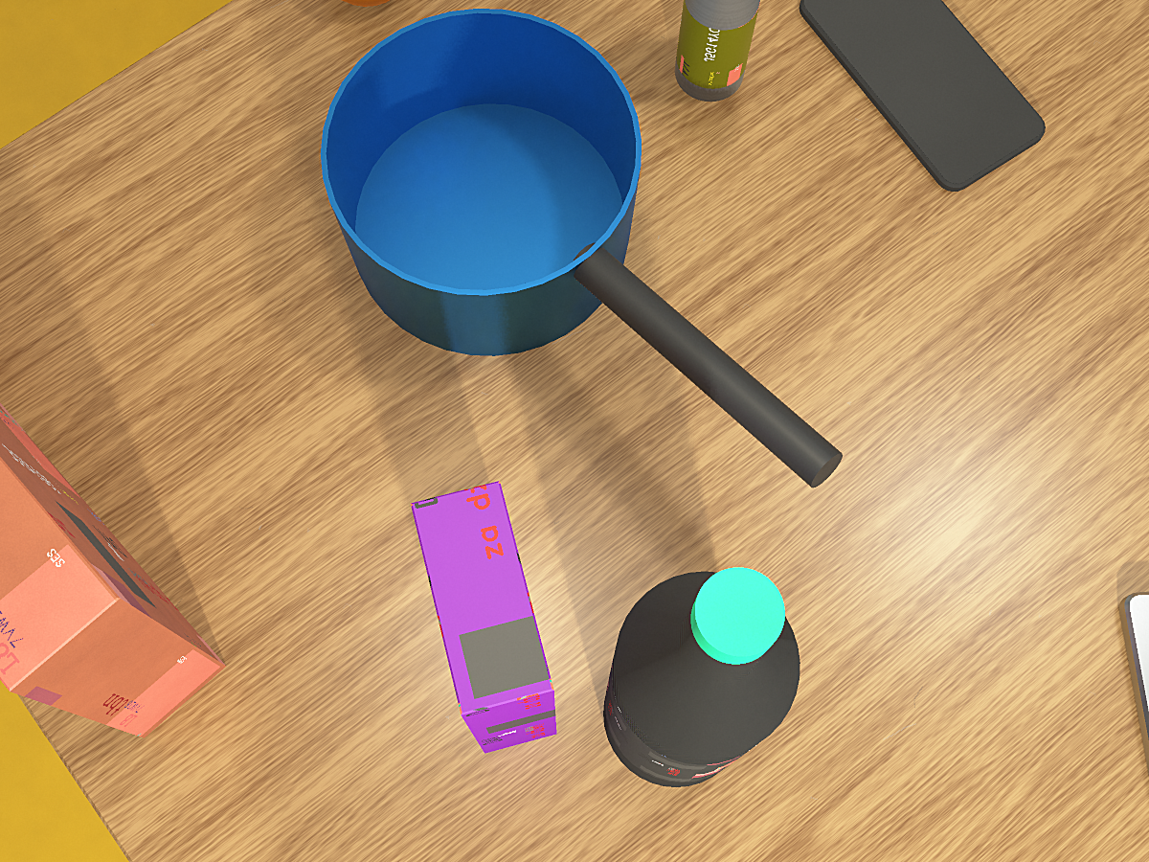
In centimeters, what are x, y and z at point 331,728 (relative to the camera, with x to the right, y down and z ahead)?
(-12.9, 15.8, 75.9)

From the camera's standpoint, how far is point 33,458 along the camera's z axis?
2.394 ft

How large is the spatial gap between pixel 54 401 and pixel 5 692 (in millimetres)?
735

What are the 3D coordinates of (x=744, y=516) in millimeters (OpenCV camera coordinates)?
(94, 48, 795)

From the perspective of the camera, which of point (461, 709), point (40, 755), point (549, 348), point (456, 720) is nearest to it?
point (461, 709)

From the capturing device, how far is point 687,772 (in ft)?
2.136

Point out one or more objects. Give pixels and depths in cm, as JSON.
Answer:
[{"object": "bottle", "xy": [700, 675], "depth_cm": 52.6}]

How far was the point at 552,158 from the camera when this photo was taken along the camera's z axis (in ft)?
2.812

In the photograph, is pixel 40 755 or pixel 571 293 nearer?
pixel 571 293

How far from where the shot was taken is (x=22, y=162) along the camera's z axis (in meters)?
0.859

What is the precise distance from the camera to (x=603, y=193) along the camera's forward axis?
0.850 m

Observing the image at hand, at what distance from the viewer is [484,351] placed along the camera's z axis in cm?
81.7

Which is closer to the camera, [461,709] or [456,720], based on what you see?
[461,709]

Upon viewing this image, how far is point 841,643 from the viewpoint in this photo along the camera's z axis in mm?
774

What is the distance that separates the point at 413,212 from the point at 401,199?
1.1 centimetres

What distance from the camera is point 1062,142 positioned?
2.844ft

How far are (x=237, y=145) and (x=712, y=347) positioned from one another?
33.8 cm

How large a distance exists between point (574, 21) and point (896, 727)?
465 millimetres
